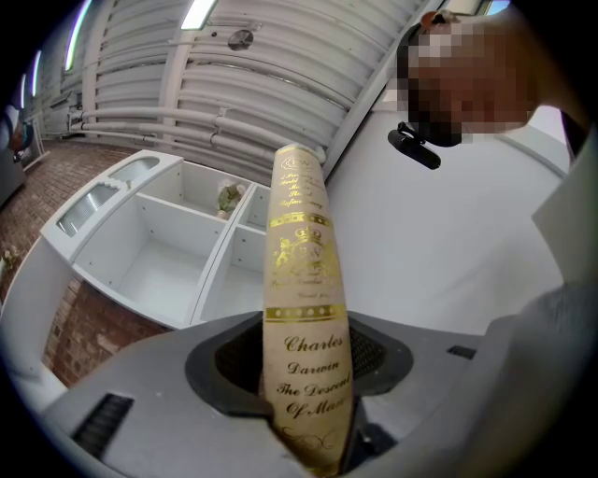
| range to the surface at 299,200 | 10.0 cm |
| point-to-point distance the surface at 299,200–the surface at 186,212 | 49.6 cm |
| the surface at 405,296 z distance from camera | 43.5 cm |
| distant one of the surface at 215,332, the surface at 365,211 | The surface at 365,211 |
